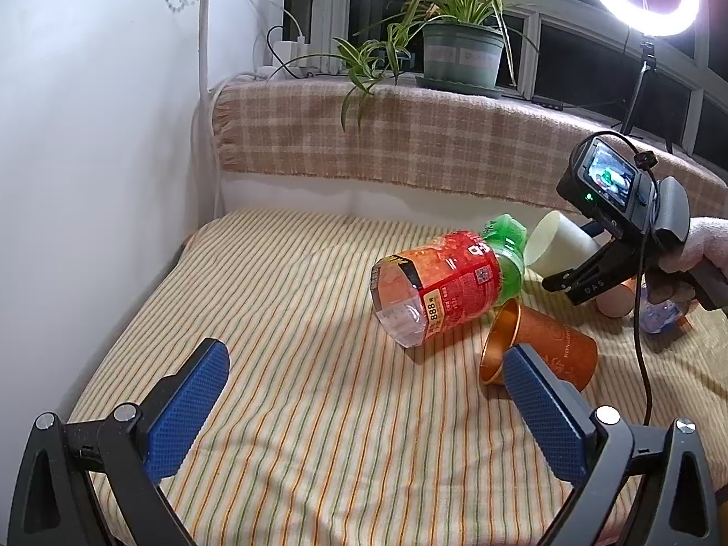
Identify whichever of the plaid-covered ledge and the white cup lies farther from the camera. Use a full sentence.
Between the plaid-covered ledge and the white cup, the more distant from the lens is the plaid-covered ledge.
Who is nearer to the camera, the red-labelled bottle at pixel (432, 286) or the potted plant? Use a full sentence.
From the camera's viewpoint, the closer of the red-labelled bottle at pixel (432, 286) and the potted plant is the red-labelled bottle.
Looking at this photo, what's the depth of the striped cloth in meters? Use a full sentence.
By my estimate, the striped cloth is 0.278 meters from the camera.
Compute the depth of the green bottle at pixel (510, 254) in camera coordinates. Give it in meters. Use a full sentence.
By my estimate, the green bottle at pixel (510, 254) is 0.301 meters from the camera.
